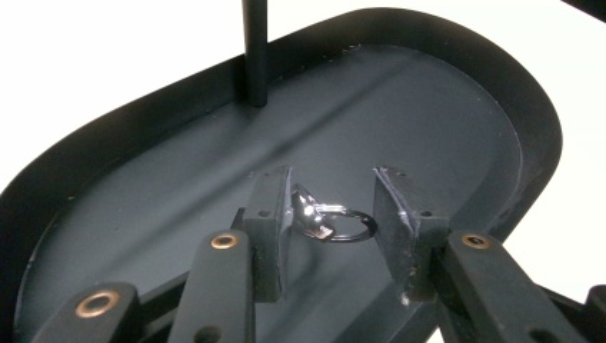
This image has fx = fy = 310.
Along the camera's viewing axis, the tray at (458, 107) is 21.4 cm out.
The z-distance from the camera to the surface at (23, 216) is 12.4 cm.
The surface at (433, 249) has a depth from the camera of 7.5 cm.
The surface at (339, 87) has a depth from the camera of 20.9 cm.
Checking the surface at (57, 22) against the surface at (160, 229), the one with less depth is the surface at (160, 229).
The distance from the camera to the surface at (446, 45) is 23.1 cm.
The depth at the surface at (180, 230) is 14.4 cm.
